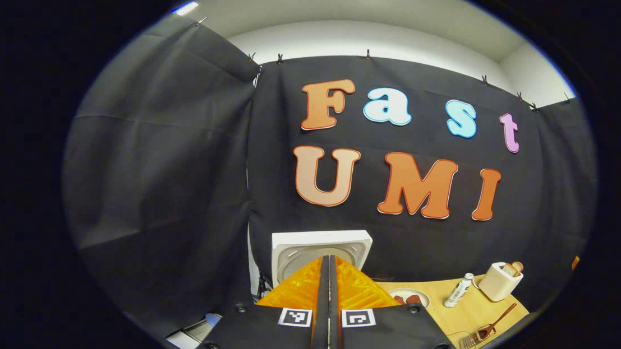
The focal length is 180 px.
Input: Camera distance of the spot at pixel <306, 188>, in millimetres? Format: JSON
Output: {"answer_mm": 874}
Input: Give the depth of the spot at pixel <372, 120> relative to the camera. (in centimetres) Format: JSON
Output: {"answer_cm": 77.6}
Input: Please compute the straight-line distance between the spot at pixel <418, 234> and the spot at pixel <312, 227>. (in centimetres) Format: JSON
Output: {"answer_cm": 52.2}
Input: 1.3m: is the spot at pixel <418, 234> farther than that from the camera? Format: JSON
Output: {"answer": false}
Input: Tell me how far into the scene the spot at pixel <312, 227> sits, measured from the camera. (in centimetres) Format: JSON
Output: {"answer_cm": 86.2}
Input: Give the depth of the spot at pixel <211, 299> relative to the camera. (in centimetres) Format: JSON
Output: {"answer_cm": 56.8}
